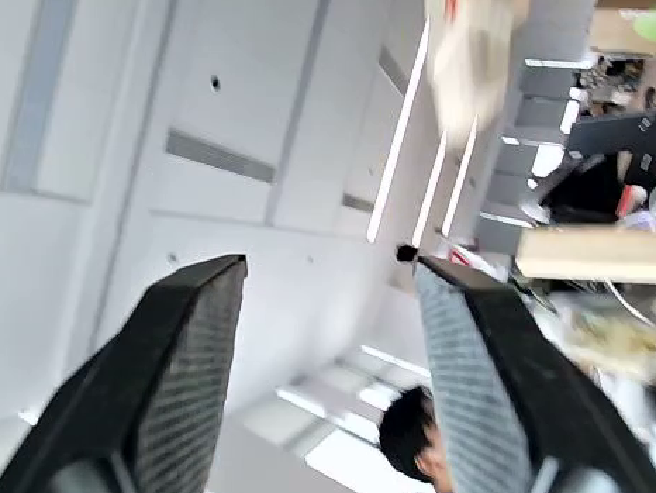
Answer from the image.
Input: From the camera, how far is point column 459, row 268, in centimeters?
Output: 9 cm
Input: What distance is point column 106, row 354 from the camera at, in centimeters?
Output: 6 cm
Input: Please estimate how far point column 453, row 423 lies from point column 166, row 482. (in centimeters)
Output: 5 cm
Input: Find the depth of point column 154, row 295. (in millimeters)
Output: 71 mm
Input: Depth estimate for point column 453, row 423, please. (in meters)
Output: 0.07 m
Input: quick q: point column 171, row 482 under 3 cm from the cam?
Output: no
